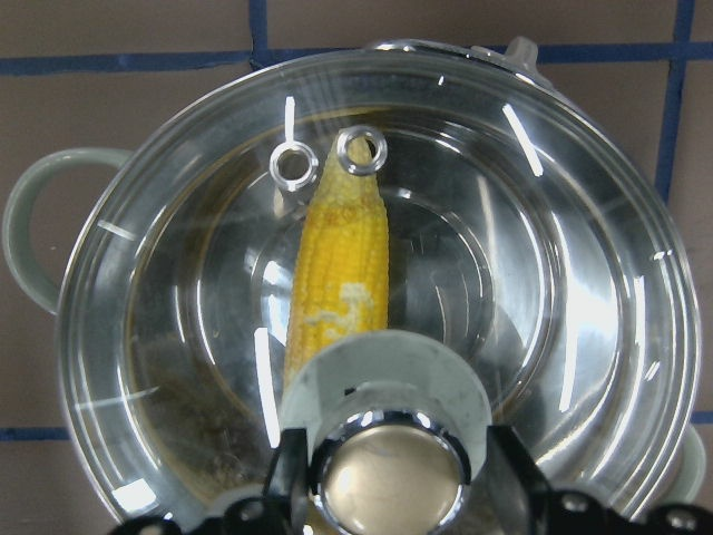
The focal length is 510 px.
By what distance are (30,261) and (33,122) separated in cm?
14.4

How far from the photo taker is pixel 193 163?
0.614 ft

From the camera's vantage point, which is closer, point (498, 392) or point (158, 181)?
point (158, 181)

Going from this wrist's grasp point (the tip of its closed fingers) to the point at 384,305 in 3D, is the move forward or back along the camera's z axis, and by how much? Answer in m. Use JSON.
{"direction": "forward", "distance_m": 0.089}

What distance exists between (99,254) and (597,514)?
0.178 m

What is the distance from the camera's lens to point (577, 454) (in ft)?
0.760

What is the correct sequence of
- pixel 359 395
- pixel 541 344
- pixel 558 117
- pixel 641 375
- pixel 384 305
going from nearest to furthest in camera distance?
pixel 359 395 → pixel 558 117 → pixel 641 375 → pixel 384 305 → pixel 541 344

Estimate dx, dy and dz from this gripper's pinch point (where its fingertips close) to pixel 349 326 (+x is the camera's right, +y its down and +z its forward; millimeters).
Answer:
(-17, -32, 75)

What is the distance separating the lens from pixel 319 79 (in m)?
0.175

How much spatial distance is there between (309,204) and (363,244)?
0.033m

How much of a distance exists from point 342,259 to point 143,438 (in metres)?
0.114

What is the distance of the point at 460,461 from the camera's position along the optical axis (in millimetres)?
139

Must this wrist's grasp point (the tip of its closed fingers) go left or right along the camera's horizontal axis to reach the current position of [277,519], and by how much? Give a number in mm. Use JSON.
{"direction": "left", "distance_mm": 29}

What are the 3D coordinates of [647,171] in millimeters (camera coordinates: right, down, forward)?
(172, -56, 311)

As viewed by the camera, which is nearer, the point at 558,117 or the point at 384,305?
the point at 558,117

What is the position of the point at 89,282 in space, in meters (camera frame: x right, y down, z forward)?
(-0.103, 0.007, 0.194)

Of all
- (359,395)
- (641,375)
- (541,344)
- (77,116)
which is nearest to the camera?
(359,395)

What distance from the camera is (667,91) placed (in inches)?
11.79

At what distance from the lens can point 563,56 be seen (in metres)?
0.294

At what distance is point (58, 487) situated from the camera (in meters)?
0.364

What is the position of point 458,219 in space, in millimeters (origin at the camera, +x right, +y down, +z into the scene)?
(52, -24, 279)

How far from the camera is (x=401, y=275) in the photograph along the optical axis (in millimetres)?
291

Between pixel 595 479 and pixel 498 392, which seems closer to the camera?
pixel 595 479

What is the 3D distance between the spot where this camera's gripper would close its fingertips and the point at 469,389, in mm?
31

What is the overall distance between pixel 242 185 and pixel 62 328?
95mm

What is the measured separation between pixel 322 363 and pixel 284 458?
0.033m

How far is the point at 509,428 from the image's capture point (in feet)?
0.494
